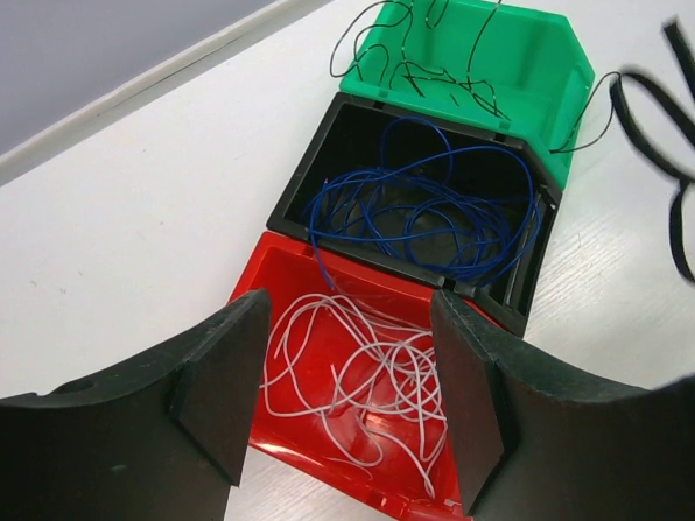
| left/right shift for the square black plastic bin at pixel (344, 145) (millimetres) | left by 11 |
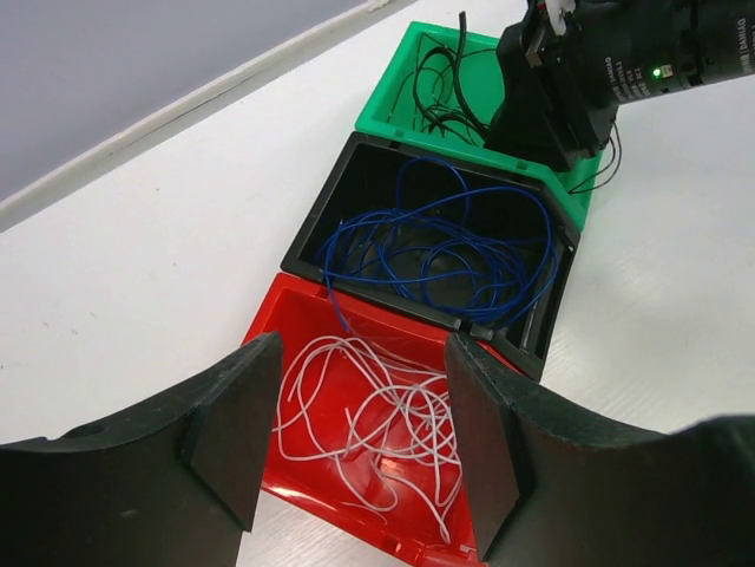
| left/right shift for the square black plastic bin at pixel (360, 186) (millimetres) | left by 9 |
